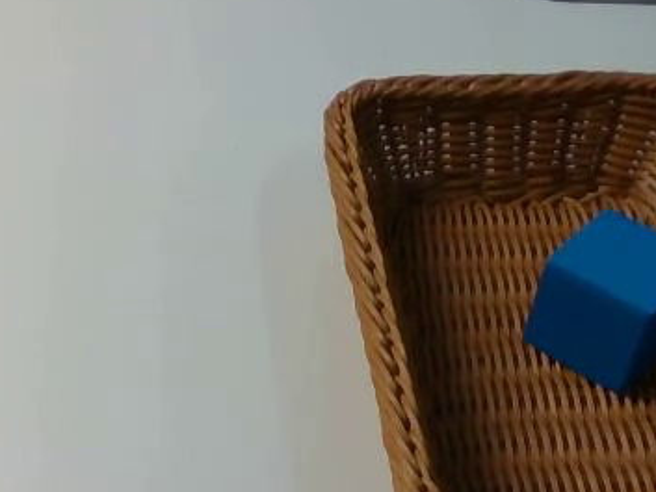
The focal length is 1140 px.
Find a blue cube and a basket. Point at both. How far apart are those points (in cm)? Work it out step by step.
Blue cube: at (612, 297), depth ≈ 48.1 cm
Basket: at (376, 333), depth ≈ 46.6 cm
Gap in the image plane ≈ 10.1 cm
Depth gap = 48.1 - 46.6 = 1.5 cm
Distance = sqrt(gap in the image plane^2 + depth gap^2) = sqrt(10.1^2 + 1.5^2) = 10.2 cm
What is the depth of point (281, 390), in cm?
52.2
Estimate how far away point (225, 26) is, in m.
0.720
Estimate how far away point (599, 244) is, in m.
0.500
